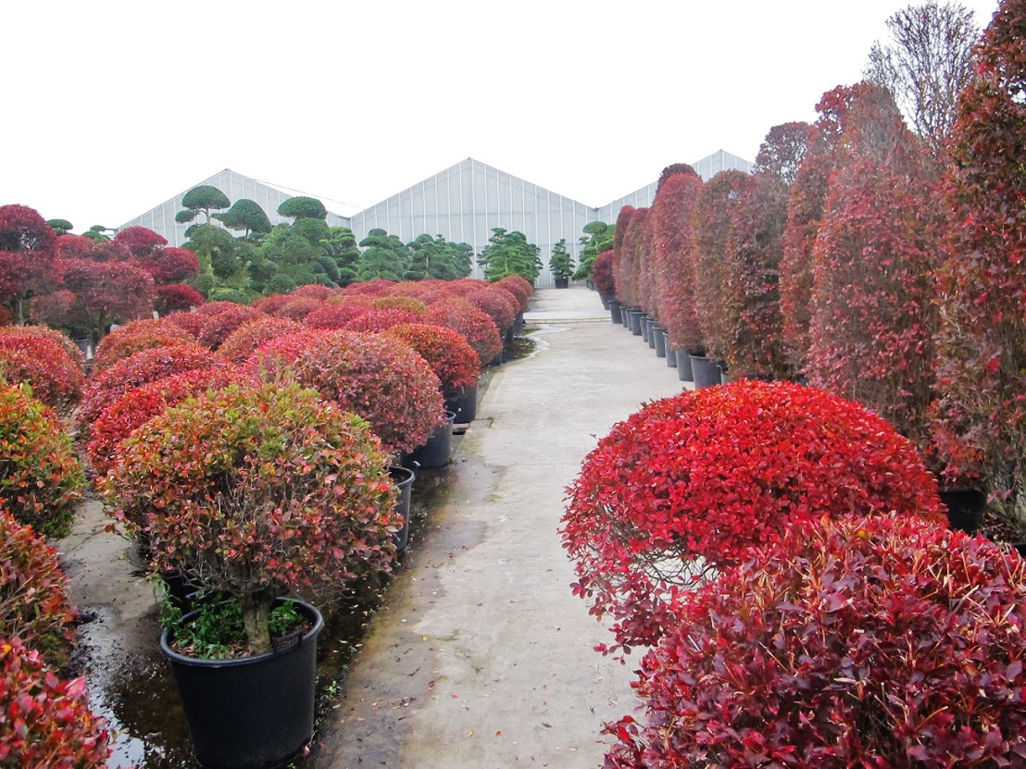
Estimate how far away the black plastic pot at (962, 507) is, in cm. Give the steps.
Opposite edges: (940, 497), (986, 497)
Actual size ~ 22.1 cm
Size in the image = 986 - 940 = 46 px
Focal length ~ 830 px
Distance from the camera = focal length * actual size / size in the image = 830 * 22.1 / 46 = 398.8 cm
